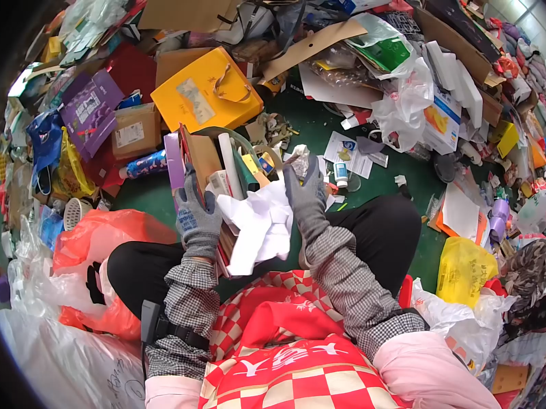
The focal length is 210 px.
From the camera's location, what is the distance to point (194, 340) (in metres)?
0.259

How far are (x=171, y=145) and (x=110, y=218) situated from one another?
10.05 inches

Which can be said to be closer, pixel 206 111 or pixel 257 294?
pixel 257 294

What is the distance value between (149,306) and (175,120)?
649 millimetres

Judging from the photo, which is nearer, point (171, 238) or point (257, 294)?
point (257, 294)

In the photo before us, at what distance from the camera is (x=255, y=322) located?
0.324 meters

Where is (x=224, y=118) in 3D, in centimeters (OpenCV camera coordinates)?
(-18.5, -31.5, 71.2)

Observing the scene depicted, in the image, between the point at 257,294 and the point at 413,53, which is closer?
the point at 257,294

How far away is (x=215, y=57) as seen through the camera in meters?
0.667

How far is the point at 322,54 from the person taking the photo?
2.200 feet

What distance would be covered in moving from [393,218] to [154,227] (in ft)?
1.725

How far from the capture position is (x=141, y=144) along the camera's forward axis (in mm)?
712

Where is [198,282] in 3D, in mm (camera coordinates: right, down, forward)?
(-116, 116, 291)

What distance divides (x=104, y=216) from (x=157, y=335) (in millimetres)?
379

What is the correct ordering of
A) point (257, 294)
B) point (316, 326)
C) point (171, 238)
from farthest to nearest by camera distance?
1. point (171, 238)
2. point (257, 294)
3. point (316, 326)

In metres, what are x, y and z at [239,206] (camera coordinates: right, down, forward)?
(-0.065, 0.003, 0.407)

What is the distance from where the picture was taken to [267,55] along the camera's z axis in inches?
31.24

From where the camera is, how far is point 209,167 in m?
0.488

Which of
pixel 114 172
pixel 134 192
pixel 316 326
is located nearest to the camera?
pixel 316 326

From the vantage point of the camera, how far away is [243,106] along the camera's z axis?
717 mm

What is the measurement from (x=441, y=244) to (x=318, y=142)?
2.587 ft

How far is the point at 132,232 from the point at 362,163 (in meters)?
0.861

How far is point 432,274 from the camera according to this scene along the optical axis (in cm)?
74.9
